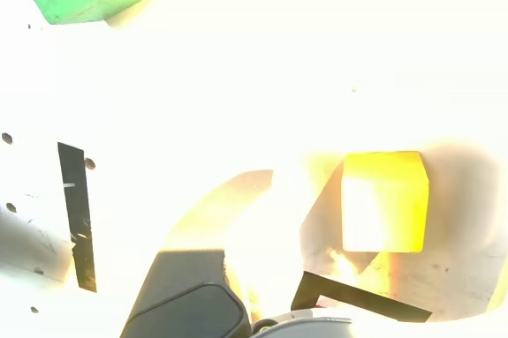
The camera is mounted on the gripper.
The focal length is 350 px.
### Is the width of the yellow cube at [383, 184] above 7 cm? Answer yes or no.
No.

